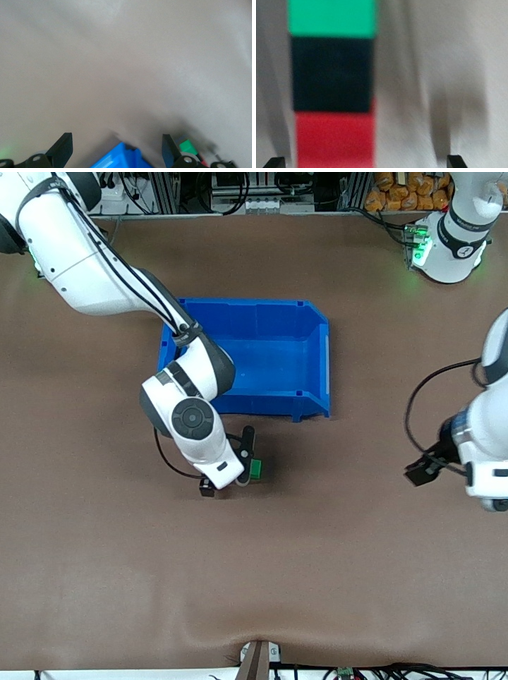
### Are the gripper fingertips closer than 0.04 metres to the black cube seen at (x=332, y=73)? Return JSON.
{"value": false}

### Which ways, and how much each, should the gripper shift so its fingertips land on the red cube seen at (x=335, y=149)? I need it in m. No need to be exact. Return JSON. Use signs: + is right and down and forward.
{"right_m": -0.01, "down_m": -0.02, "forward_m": -0.04}

